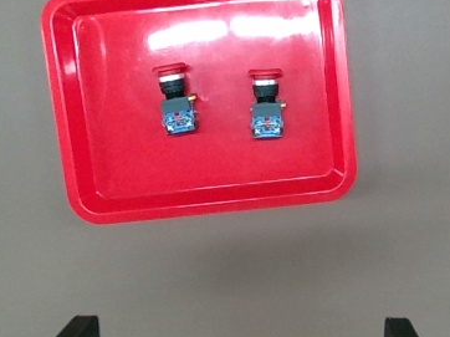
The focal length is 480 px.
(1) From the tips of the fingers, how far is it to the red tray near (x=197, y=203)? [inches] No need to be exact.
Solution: 16
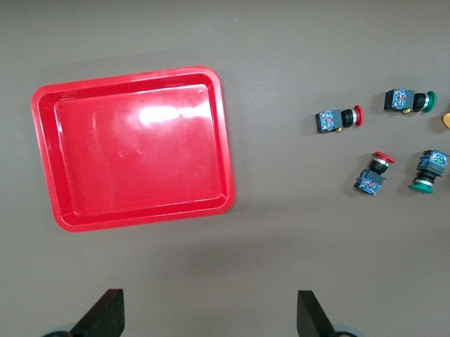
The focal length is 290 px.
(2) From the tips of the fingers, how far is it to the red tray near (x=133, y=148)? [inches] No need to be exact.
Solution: 17
